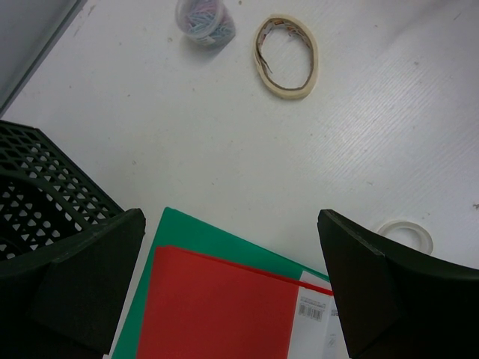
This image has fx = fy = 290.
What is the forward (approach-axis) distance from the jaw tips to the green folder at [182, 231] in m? 0.116 m.
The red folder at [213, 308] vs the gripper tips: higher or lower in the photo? Lower.
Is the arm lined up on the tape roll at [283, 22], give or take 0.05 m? No.
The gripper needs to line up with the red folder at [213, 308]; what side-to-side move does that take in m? Left 0.029 m.
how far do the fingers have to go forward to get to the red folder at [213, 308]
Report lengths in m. 0.027 m.
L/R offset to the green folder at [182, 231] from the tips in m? Left 0.073 m.
